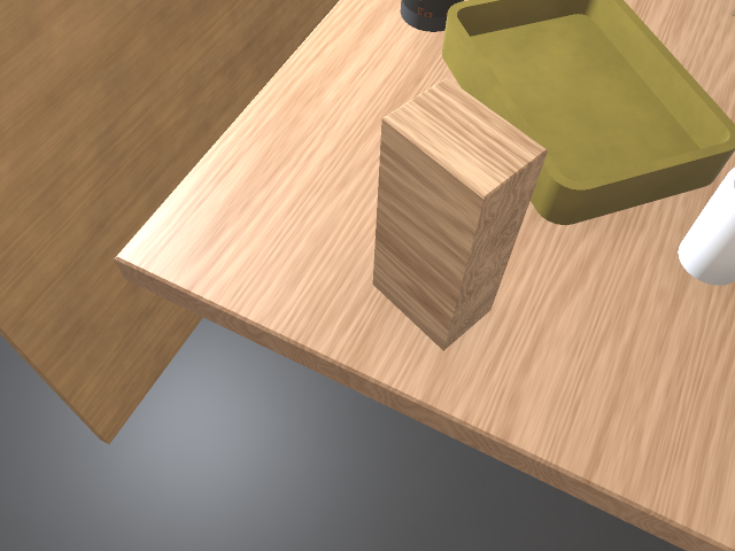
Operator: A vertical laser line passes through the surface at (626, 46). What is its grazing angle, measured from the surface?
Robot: 0°
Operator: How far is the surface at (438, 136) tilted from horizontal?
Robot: 0°
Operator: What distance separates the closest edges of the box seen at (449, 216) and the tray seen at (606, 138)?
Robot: 9 cm
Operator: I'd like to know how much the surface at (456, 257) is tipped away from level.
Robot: 90°
